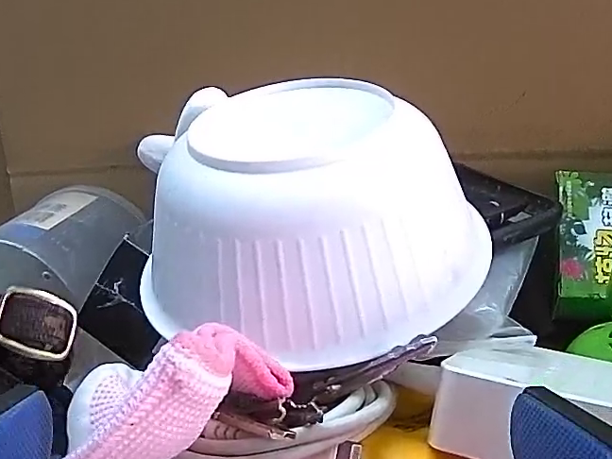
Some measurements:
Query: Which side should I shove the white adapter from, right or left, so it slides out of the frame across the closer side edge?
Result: left
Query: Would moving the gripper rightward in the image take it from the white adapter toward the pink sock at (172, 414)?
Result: no
